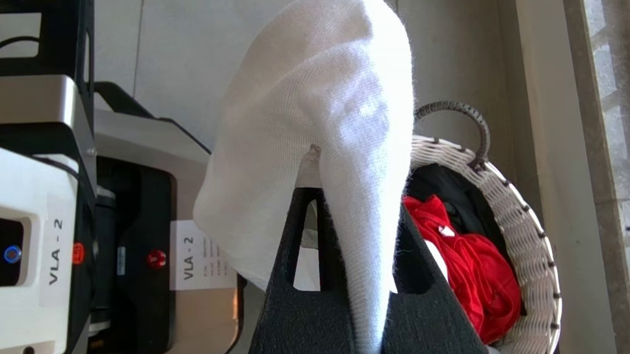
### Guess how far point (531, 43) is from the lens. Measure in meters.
Somewhere near 0.898 meters.

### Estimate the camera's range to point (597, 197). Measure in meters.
The camera is 0.678 meters from point (597, 197).

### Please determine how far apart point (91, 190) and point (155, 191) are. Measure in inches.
Looks like 7.0 inches.

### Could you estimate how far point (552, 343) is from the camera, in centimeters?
The depth is 53.1 centimeters.

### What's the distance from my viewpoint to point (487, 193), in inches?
Roughly 24.5 inches.

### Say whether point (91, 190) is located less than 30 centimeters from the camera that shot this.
No.

